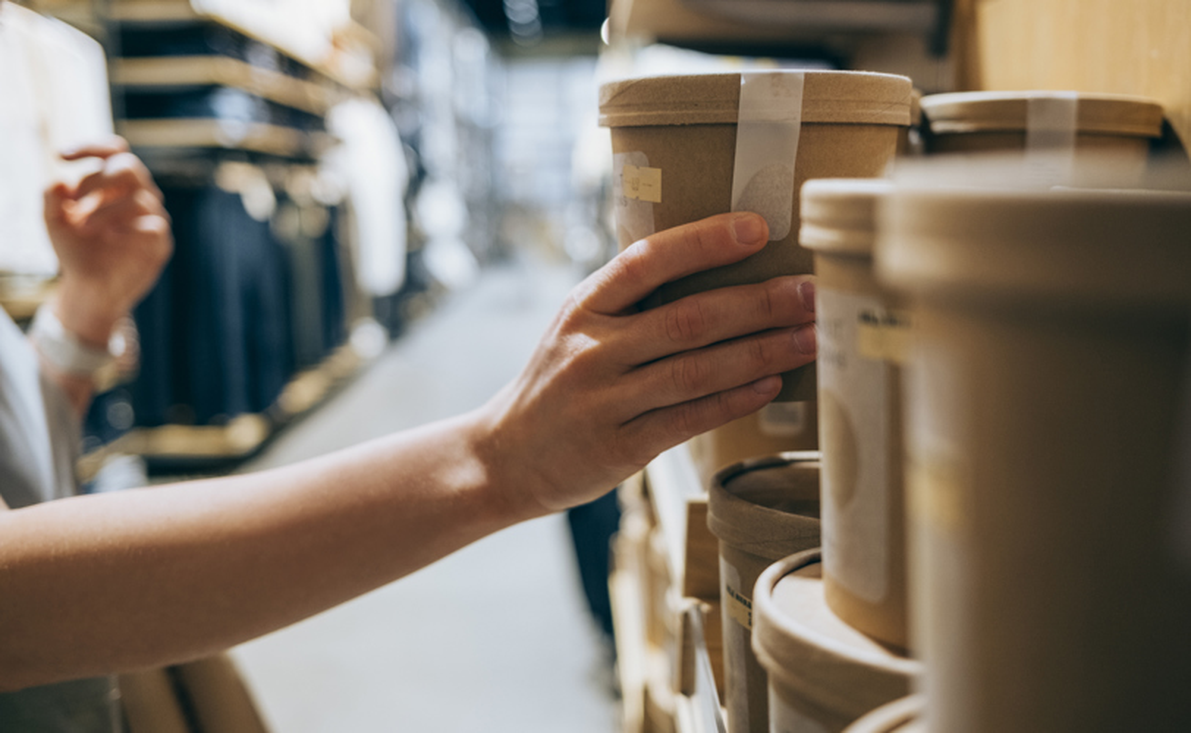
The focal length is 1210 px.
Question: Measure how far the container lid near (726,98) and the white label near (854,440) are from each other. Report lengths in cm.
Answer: 16.1 centimetres

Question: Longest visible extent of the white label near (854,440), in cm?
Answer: 8.9 centimetres

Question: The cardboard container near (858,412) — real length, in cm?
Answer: 13.4 centimetres

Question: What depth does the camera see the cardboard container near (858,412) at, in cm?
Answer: 35.5 centimetres

